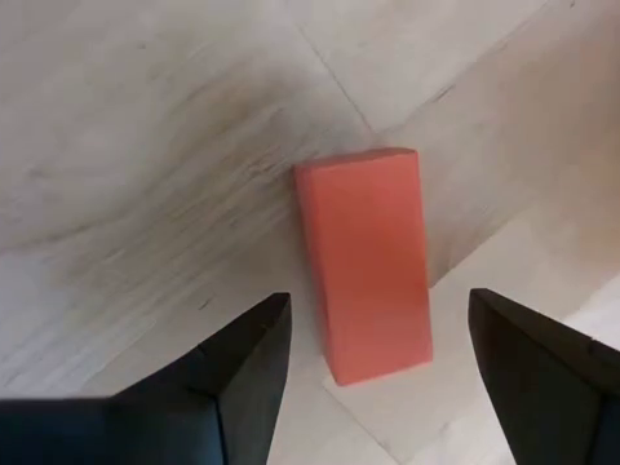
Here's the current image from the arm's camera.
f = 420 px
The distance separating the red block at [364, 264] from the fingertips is 0.5 inches.
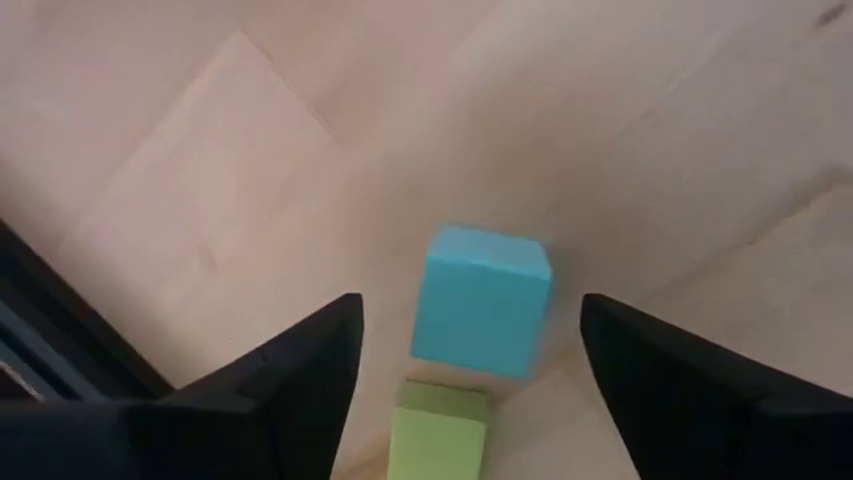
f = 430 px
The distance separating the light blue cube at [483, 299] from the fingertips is 0.4 inches.
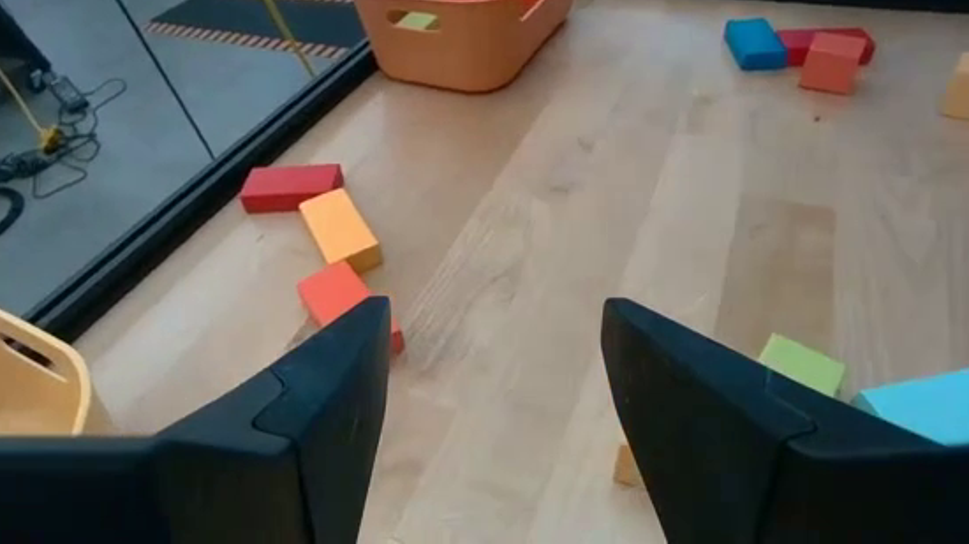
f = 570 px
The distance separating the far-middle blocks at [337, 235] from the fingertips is 8.8 inches.
